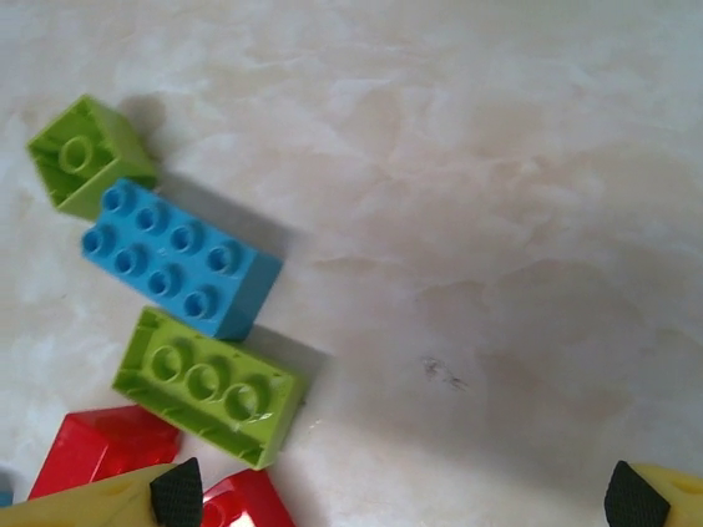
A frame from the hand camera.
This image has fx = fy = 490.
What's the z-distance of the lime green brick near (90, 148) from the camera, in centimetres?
17.2

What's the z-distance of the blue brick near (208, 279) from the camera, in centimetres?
15.8

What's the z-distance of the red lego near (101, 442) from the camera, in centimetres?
14.7

